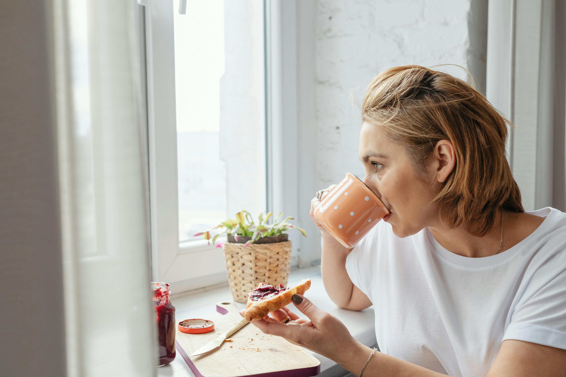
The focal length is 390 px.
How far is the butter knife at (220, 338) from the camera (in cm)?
85.6
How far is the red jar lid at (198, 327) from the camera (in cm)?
95.0
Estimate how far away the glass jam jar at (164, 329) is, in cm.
78.6
